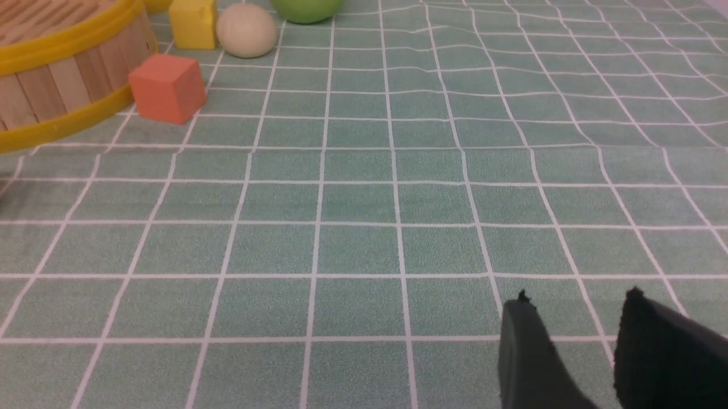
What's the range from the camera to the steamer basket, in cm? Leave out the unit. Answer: 34.6
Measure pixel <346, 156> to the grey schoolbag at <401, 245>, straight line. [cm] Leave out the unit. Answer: Not found
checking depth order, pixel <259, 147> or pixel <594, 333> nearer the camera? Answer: pixel <594, 333>
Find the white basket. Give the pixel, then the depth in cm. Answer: Not in frame
